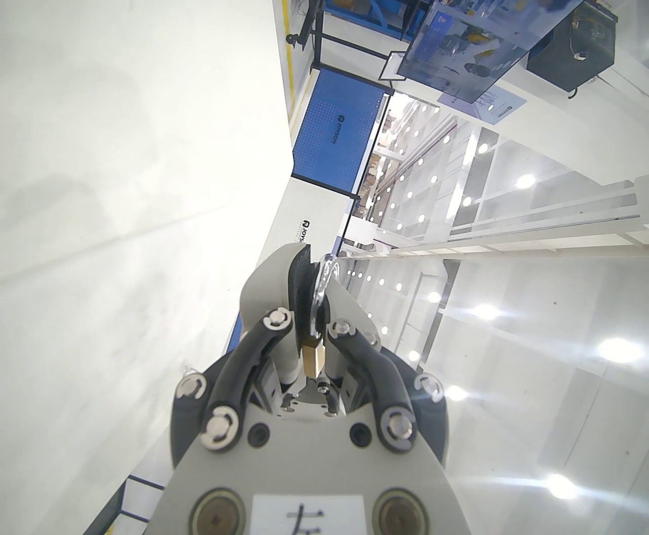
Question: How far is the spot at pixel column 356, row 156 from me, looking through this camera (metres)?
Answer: 3.142

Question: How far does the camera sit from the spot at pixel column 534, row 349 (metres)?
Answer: 4.768

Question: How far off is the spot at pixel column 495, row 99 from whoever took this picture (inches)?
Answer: 103.9

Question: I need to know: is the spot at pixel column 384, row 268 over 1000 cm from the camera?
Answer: No.

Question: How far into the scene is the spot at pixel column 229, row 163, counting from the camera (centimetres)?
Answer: 26.9

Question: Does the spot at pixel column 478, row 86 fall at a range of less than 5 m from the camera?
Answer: Yes.

